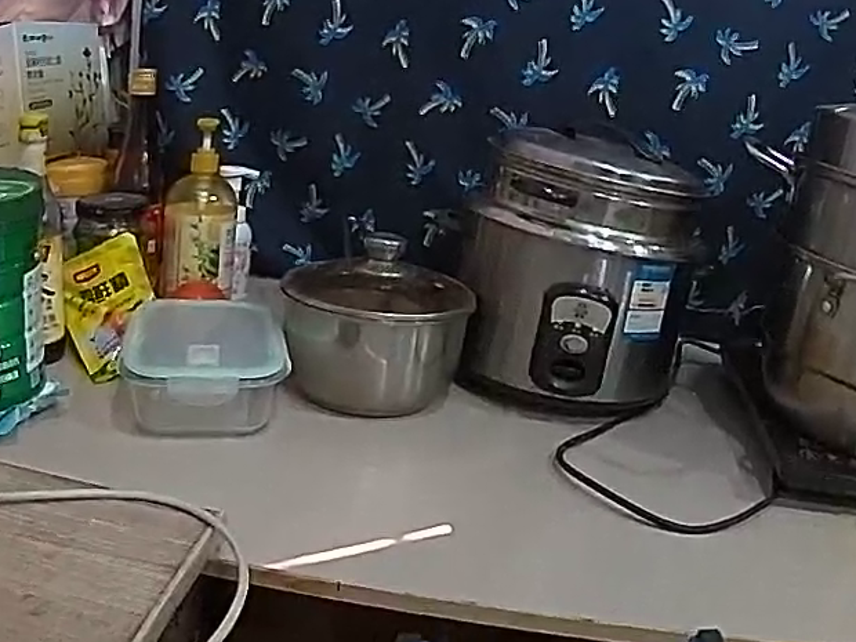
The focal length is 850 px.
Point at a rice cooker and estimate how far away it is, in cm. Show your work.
Pixel: (580, 256)
Edge pixels: (465, 255), (687, 287)
Apparent span = √((687 − 465)² + (287 − 255)²) = 224 px
True span ≈ 22.4 cm
Depth = focal length × true span / apparent span = 850 × 22.4 / 224 = 85.0 cm
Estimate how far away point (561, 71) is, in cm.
96.8
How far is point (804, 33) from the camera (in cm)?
93.8
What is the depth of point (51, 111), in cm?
80.2
